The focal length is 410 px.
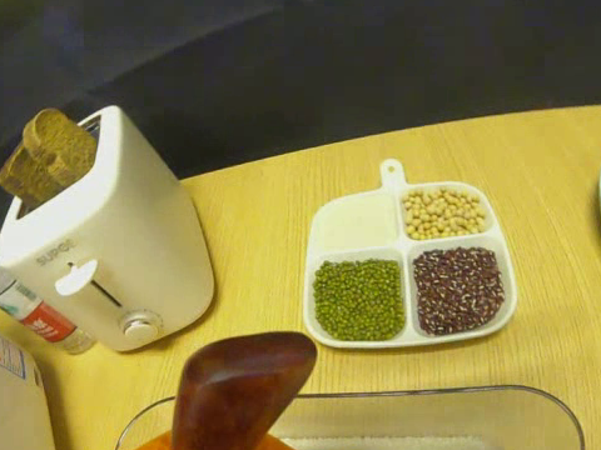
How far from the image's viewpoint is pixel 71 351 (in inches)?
14.00

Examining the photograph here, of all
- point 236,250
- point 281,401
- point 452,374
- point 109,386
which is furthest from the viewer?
point 236,250

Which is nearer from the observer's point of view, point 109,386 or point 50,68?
point 109,386

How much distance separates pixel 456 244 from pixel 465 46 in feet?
1.213

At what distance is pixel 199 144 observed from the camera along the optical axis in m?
0.589

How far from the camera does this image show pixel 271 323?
0.333 metres

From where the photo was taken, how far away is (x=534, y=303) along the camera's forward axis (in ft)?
0.882

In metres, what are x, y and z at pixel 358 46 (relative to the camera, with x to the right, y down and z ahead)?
(0.092, -0.274, 0.502)

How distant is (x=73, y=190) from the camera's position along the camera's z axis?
259 mm

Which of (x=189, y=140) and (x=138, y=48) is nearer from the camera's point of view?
(x=138, y=48)

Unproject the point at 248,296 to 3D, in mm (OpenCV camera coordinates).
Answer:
(-47, 75, 363)

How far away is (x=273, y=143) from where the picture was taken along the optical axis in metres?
0.602

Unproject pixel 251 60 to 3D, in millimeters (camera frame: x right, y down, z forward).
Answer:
(-55, -255, 507)

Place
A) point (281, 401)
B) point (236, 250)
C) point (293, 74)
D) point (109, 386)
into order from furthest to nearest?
1. point (293, 74)
2. point (236, 250)
3. point (109, 386)
4. point (281, 401)

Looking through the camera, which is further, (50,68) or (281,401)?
(50,68)

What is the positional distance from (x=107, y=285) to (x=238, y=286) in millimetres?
136

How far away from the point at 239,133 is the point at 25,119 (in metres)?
0.335

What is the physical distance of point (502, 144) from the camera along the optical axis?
404mm

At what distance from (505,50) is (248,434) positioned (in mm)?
628

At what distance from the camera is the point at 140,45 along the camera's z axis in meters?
0.467

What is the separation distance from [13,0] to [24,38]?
71 mm

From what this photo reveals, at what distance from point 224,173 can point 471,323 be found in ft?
1.261

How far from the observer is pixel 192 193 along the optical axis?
1.735 ft
